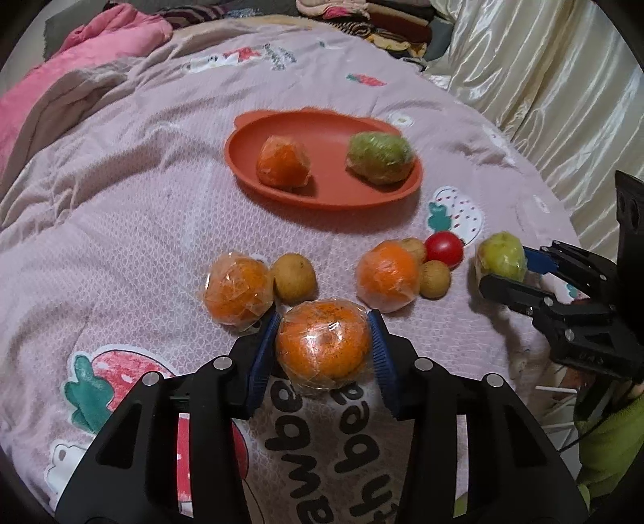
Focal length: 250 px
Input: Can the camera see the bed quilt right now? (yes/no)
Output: Yes
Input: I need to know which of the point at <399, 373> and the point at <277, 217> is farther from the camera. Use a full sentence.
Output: Of the point at <399, 373> and the point at <277, 217>, the camera is farther from the point at <277, 217>.
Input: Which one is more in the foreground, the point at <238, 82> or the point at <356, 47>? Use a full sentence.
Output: Out of the point at <238, 82> and the point at <356, 47>, closest to the camera is the point at <238, 82>.
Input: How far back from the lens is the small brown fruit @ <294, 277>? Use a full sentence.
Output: Relative to the camera, the small brown fruit @ <294, 277> sits at a depth of 13.2cm.
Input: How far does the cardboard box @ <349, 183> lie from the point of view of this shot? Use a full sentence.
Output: I'd need a view that shows the cardboard box, and this one doesn't.
